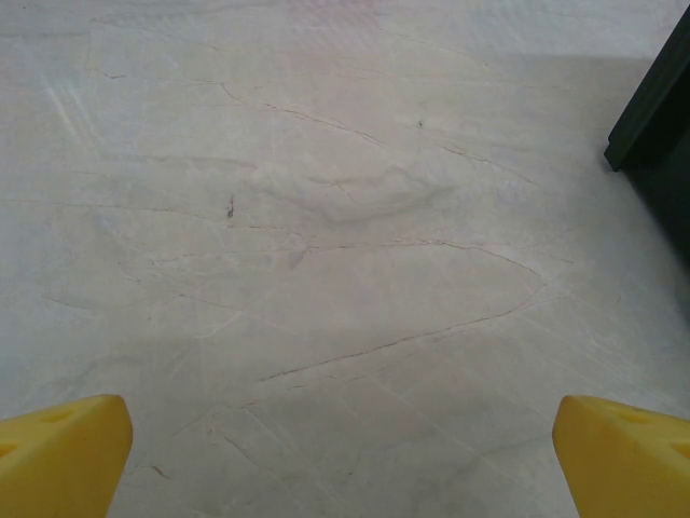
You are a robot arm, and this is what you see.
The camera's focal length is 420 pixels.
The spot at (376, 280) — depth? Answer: 171 millimeters
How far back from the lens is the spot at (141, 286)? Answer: 167 millimeters
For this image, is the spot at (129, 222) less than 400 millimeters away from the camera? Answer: yes
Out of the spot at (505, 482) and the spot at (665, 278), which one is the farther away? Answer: the spot at (665, 278)
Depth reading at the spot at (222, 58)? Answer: 269 millimeters
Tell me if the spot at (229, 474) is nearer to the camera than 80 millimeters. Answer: no
